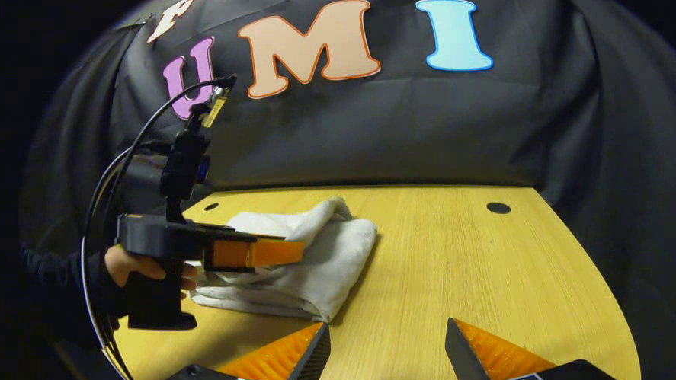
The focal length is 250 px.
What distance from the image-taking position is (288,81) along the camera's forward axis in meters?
0.604

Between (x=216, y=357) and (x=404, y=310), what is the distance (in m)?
0.270

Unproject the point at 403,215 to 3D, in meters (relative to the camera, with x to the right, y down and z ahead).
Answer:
(0.137, 0.059, 0.495)

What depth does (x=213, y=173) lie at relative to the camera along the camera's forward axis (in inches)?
32.94

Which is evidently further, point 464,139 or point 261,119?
point 261,119

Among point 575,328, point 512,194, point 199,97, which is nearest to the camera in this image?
point 575,328

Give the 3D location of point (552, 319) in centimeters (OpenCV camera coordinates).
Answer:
(24.8, 16.7, 16.3)

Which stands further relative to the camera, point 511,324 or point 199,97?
point 199,97

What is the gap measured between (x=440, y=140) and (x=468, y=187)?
0.159m

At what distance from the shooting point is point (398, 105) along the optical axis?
53.7 centimetres

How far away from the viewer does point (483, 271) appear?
11.12 inches

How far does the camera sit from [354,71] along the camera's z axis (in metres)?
0.541

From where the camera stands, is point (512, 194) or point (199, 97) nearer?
point (512, 194)

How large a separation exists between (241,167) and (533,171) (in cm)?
87.5

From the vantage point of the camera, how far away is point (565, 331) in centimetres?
13.7

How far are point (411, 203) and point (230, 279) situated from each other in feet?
1.350

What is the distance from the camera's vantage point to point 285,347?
4.00 inches

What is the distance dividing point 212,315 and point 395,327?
28.7 centimetres

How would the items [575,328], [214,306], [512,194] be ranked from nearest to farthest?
[575,328]
[214,306]
[512,194]

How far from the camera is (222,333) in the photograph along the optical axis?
26.6 cm

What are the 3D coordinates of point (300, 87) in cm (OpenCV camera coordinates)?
(-11.1, -31.5, 60.3)

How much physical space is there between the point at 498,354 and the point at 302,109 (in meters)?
0.674

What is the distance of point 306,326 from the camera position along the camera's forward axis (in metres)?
0.264
